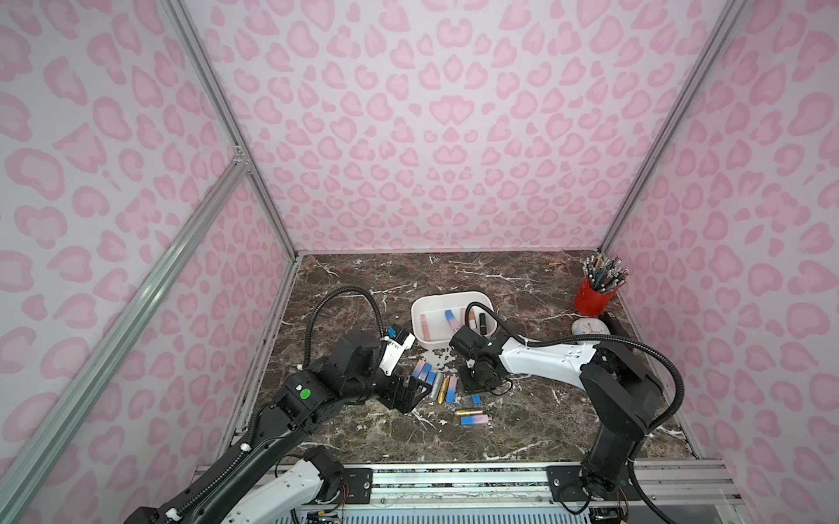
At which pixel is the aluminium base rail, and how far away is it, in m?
(673, 485), 0.763 m
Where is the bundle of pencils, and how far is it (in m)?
(608, 274), 0.922 m
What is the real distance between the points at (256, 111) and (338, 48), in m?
0.287
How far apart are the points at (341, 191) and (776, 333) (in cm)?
115.2
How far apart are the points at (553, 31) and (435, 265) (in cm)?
73.9
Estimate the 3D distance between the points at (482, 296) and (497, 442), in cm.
41.2
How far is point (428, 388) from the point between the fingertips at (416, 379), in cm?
5.2
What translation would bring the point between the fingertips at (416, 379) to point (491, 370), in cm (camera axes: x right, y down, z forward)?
15.4, -3.3, -4.3
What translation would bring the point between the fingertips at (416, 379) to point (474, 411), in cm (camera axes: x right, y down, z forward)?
14.5, 12.8, 14.4
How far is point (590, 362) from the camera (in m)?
0.503
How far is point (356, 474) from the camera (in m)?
0.764
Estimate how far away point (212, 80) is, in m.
0.795
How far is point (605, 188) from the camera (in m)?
1.079
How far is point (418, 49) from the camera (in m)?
0.791
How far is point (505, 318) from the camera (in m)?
1.052
